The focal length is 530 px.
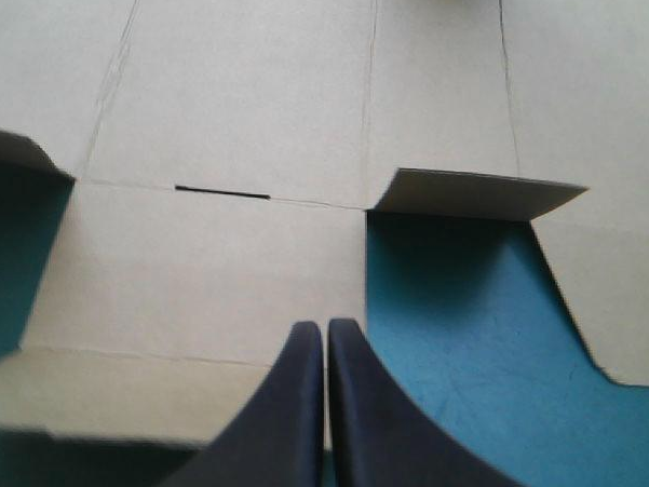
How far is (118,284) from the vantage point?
26.9 centimetres

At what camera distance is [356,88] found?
0.35 meters

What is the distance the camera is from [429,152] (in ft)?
1.09

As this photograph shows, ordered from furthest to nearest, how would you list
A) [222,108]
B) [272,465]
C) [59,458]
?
1. [222,108]
2. [59,458]
3. [272,465]

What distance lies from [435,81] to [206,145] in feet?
0.53

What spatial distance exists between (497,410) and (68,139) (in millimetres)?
272

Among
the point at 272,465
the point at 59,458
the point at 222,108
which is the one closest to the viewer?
the point at 272,465

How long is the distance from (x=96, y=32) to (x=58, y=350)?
0.21 metres

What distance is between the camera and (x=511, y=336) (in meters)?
0.28

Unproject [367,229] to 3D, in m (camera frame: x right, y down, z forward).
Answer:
(0.024, -0.008, 0.301)

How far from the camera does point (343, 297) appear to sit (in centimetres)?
28.0

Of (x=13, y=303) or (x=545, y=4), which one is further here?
(x=545, y=4)

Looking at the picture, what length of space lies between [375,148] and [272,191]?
0.237 ft

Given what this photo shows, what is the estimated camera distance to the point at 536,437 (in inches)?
10.23

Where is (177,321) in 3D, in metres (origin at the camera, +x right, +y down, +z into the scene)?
(-0.072, 0.038, 0.264)

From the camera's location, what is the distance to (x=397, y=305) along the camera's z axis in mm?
283

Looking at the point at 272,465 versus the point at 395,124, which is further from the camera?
the point at 395,124

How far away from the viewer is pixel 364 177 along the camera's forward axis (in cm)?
31.8

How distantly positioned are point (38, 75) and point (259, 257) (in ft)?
0.60

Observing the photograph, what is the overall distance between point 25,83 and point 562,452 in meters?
0.35

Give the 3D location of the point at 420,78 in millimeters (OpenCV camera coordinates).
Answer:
(66, -114, 363)

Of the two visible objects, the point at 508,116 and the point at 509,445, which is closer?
the point at 509,445

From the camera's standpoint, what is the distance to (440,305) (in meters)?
0.29
